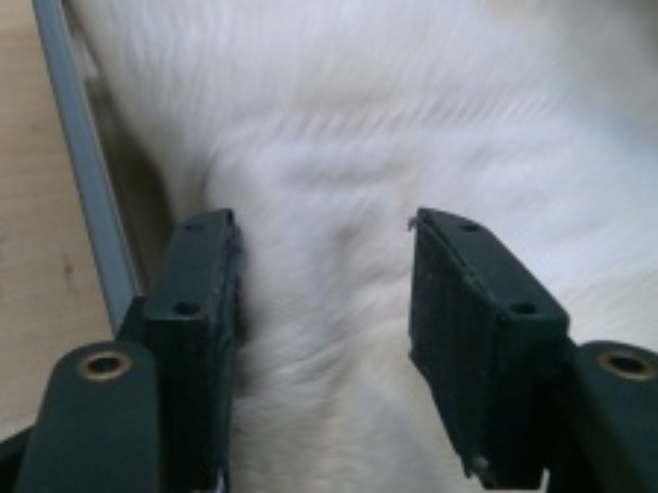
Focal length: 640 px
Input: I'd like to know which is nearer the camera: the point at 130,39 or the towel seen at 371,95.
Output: The point at 130,39.
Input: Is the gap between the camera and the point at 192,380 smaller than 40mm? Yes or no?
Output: No.
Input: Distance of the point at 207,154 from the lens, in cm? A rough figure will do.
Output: About 14cm.
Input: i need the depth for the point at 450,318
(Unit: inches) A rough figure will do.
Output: About 3in.
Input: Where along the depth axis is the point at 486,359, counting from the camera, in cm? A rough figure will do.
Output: About 8cm.
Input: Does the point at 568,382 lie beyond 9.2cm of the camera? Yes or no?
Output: No.
